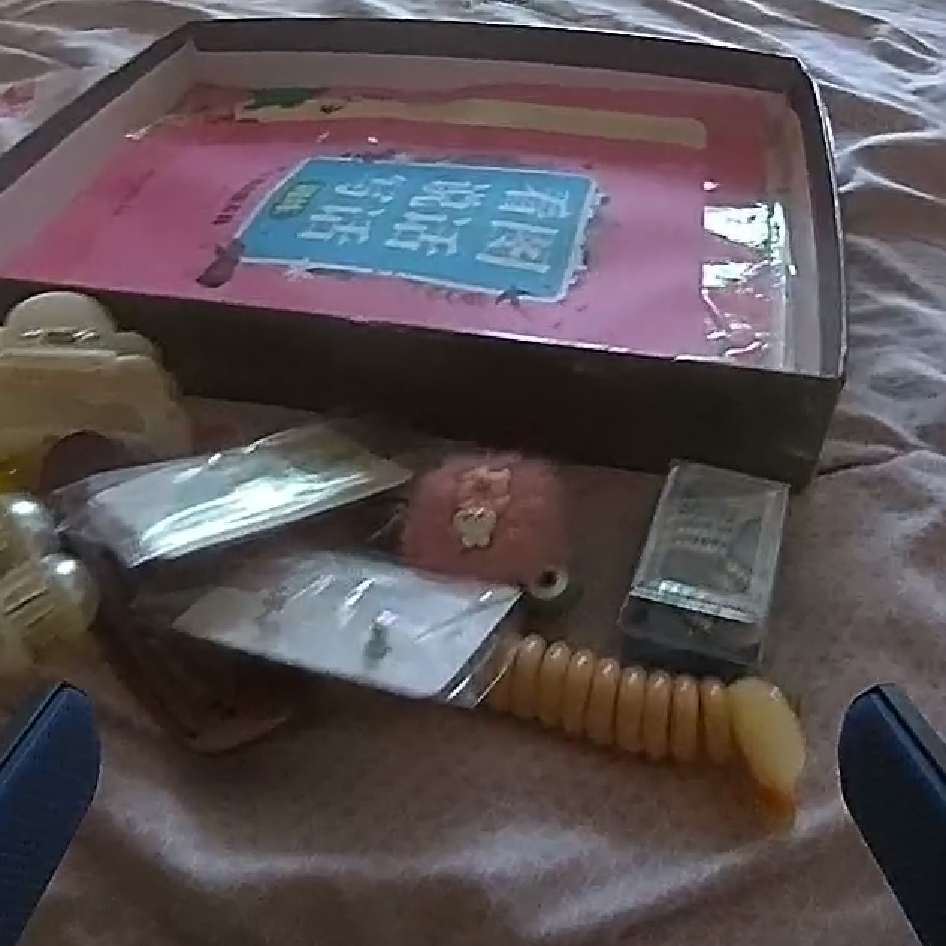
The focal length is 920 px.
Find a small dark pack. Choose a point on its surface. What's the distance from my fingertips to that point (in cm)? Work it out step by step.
Where the fingertips would meet: at (475, 693), depth ≈ 12.9 cm
Small dark pack: at (701, 574), depth ≈ 18.9 cm
Forward = object depth - fingertip depth = 18.9 - 12.9 = 6.0 cm
Right of the fingertips ≈ 4.8 cm
Down from the fingertips ≈ -0.8 cm
Distance = sqrt(forward^2 + right^2 + down^2) = sqrt(6.0^2 + 4.8^2 + (-0.8)^2) = 7.7 cm
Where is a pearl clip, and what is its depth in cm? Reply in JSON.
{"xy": [12, 594], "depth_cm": 18.1}
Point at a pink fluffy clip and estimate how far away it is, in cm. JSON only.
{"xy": [477, 513], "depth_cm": 19.9}
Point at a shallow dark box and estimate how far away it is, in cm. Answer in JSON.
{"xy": [522, 369], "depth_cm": 22.7}
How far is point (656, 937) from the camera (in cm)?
14.7
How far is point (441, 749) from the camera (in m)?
0.18
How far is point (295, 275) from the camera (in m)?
0.31
